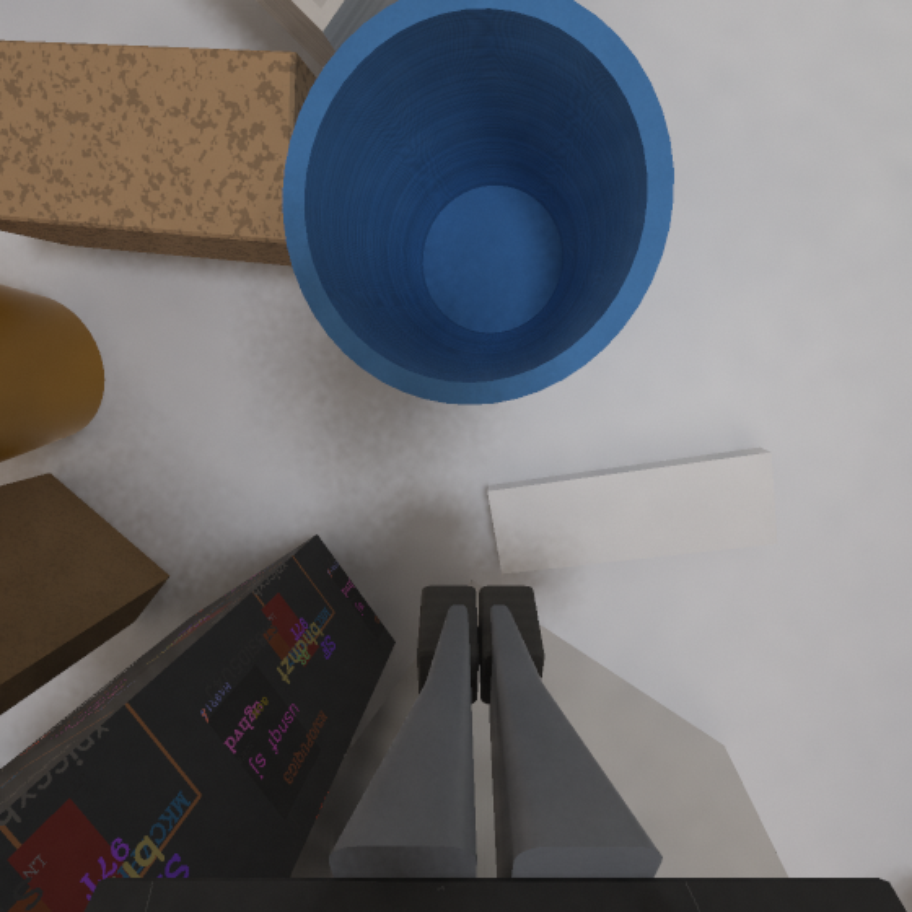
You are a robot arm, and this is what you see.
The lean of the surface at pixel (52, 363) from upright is 8 deg.
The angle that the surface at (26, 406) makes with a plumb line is 8 deg.
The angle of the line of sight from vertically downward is 15 deg.
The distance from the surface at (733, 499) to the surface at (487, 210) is 11.1 cm.
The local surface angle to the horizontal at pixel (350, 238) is 83 deg.
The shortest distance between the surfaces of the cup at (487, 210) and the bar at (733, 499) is 4.1 cm.
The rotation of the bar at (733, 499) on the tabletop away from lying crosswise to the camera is 10 deg.
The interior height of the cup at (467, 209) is 5.8 cm.
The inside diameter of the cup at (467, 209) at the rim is 6.2 cm.
